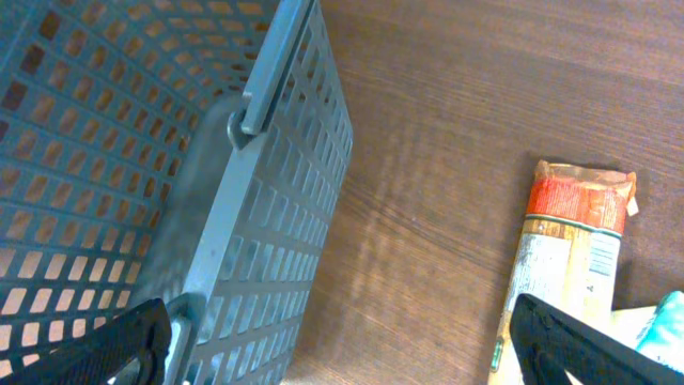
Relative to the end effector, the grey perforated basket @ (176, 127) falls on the left.
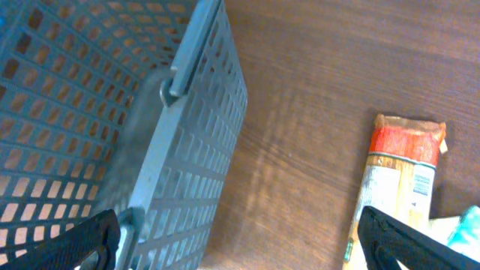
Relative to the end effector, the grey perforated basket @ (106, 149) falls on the left.
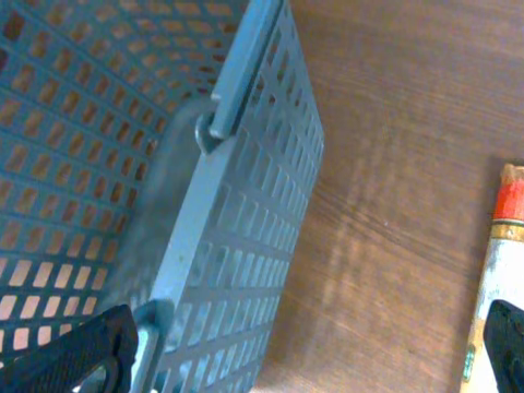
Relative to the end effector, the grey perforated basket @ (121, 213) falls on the left.
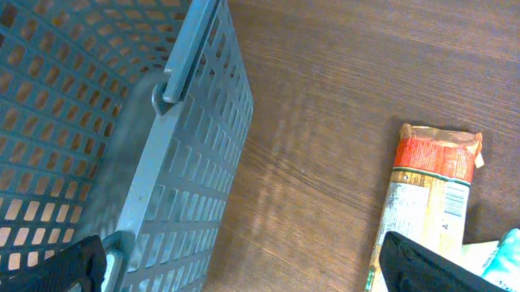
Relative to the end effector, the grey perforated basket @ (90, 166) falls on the left.
